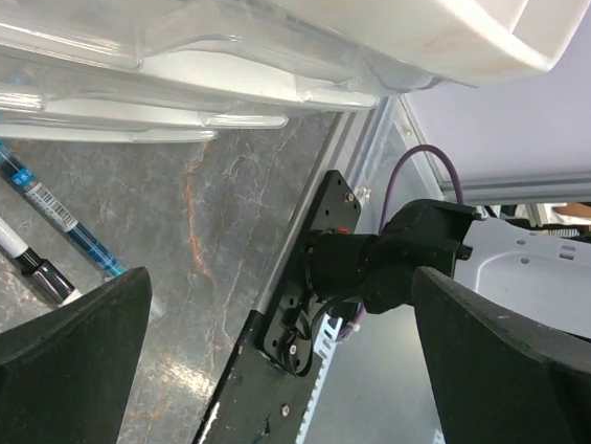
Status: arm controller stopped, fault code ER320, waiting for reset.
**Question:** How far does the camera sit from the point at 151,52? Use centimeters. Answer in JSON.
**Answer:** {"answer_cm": 13.3}

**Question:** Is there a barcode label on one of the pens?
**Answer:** Yes, there is.

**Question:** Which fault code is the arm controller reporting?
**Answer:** The arm controller is reporting fault code ER320.

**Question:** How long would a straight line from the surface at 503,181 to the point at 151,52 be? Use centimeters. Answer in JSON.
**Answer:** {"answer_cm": 66.5}

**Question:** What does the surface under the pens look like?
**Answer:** It is a grey, marble-patterned surface with reddish-brown veins.

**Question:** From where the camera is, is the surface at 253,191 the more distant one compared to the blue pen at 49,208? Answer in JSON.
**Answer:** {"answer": true}

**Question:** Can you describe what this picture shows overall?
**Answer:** Two pens lie on a grey, marble-patterned surface, with clear and white plastic pieces above them. To the right, a black mechanical assembly with a purple cable is mounted near a metal frame. Two dark gripper fingers reach in from the bottom corners.

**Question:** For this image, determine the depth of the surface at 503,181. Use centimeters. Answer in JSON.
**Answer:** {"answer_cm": 69.3}

